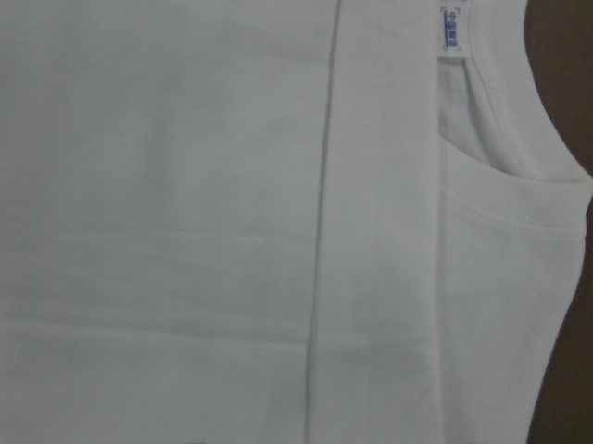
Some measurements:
Relative to the camera, is the spot at pixel x=536, y=61 farther off than the spot at pixel x=445, y=340?
A) No B) Yes
B) Yes

Relative to the camera, is the spot at pixel x=497, y=45 farther off than the spot at pixel x=233, y=341?
A) No B) Yes
B) Yes

The spot at pixel x=193, y=179 to the spot at pixel x=397, y=301, how far?
A) 2.7 centimeters B) 5.3 centimeters C) 1.4 centimeters D) 10.4 centimeters
D) 10.4 centimeters

Work out how far the spot at pixel x=193, y=179 is from the camera's viewpoint.
A) 18.6 centimeters B) 13.2 centimeters
A) 18.6 centimeters

Guess how far the spot at pixel x=397, y=301 is from the lens.
A) 18.8 centimeters B) 9.3 centimeters
A) 18.8 centimeters

What distance separates the spot at pixel x=444, y=236 from the camera?
A) 19.4 centimeters B) 39.4 centimeters
A) 19.4 centimeters

